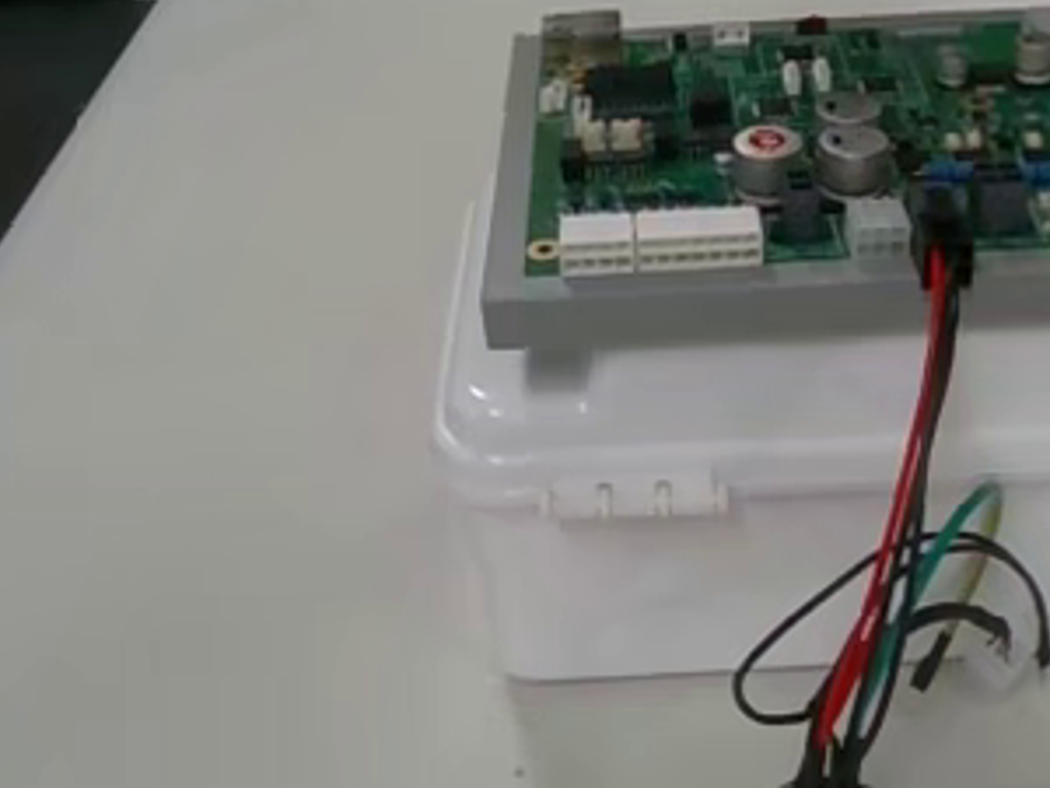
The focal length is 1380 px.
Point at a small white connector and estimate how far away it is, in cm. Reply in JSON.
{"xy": [694, 239], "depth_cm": 34.6}
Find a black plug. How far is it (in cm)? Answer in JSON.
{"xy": [936, 215], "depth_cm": 33.7}
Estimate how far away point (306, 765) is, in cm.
41.1
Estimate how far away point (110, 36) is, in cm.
253.0
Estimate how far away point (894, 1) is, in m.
0.884
